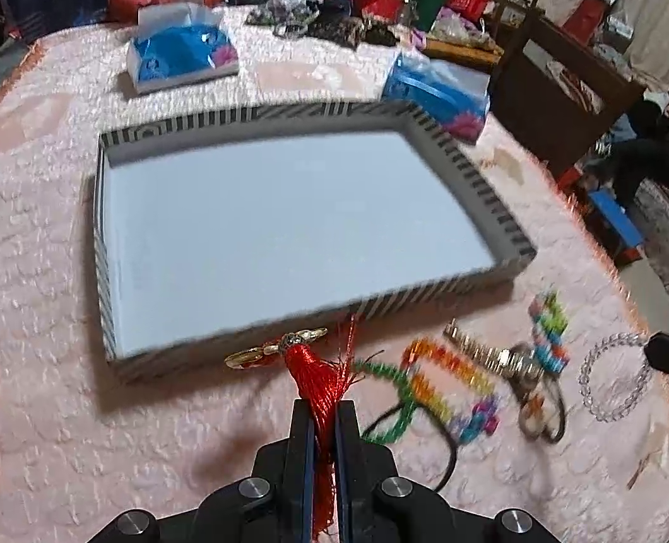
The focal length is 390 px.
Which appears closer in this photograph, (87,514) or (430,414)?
(87,514)

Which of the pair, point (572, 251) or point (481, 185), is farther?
point (572, 251)

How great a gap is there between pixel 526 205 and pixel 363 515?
1.374 feet

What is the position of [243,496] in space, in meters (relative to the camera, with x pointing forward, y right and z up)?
(0.070, -0.019, -0.047)

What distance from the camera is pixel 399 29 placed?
728 mm

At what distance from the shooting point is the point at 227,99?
1.338ft

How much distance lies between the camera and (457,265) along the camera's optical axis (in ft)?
1.05

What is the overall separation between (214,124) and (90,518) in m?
0.33

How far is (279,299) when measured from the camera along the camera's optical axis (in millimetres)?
263

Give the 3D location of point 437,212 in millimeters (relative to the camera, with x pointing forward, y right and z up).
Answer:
(353, 96, 56)

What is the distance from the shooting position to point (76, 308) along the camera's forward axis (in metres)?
0.23

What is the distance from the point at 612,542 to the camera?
0.19m

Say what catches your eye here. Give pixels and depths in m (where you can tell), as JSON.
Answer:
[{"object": "red tassel charm", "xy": [316, 373], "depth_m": 0.127}, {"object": "gold chain", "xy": [477, 350]}, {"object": "striped tray", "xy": [307, 322], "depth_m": 0.229}]

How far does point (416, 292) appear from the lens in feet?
0.84

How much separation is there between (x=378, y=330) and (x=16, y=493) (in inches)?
10.55

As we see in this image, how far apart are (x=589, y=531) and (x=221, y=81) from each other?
59.8 cm

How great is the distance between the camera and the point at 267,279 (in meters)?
0.27

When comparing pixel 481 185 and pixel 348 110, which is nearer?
pixel 481 185
